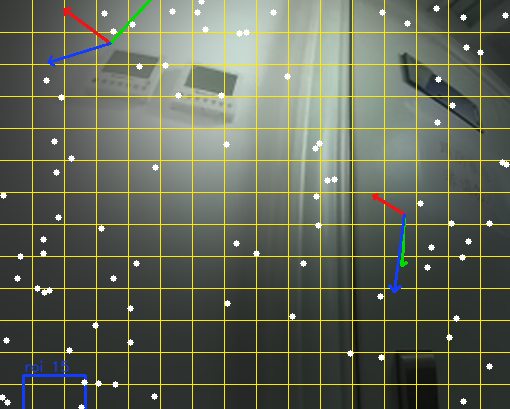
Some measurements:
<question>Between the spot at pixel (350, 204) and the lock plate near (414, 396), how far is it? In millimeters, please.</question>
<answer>about 281 millimeters</answer>
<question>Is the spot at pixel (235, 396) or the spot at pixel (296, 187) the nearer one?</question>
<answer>the spot at pixel (235, 396)</answer>
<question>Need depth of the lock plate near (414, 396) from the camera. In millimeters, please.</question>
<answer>about 278 millimeters</answer>
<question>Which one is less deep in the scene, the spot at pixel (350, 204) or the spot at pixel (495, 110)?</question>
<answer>the spot at pixel (350, 204)</answer>
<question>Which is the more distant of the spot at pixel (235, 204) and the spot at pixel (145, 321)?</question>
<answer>the spot at pixel (235, 204)</answer>
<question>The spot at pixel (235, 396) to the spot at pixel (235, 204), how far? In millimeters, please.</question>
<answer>about 211 millimeters</answer>
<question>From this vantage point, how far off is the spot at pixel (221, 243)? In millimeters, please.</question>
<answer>about 342 millimeters</answer>
